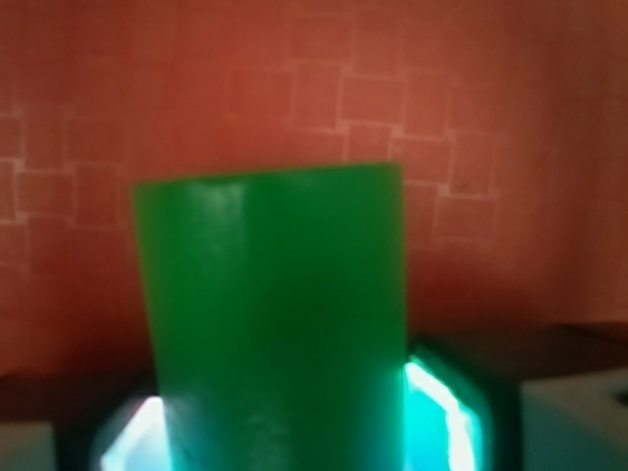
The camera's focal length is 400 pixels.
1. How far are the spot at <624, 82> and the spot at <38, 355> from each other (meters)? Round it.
0.11 m.
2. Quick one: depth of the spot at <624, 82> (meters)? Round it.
0.07 m.
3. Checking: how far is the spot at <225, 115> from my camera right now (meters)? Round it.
0.06 m.
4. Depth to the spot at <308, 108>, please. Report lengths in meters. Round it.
0.06 m.
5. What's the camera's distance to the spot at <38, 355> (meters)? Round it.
0.06 m.
